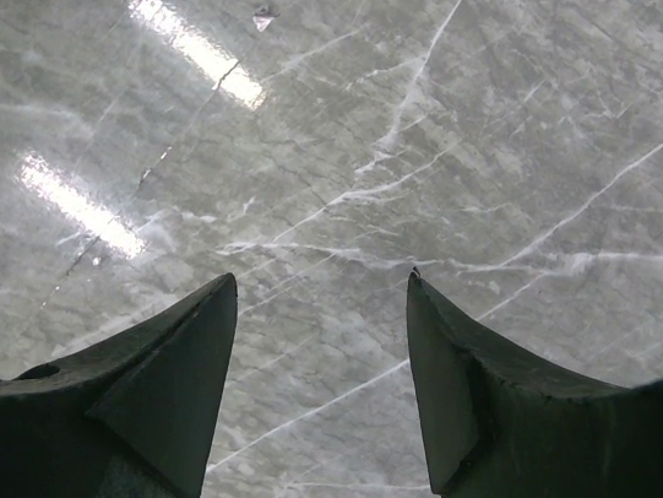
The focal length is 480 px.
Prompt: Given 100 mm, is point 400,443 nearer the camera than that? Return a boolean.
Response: false

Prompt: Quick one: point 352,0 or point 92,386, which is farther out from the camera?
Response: point 352,0

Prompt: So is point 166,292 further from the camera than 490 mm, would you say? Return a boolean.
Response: false

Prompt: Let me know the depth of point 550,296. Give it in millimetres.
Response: 297

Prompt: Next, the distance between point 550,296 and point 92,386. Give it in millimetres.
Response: 284

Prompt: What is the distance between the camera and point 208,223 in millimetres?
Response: 270

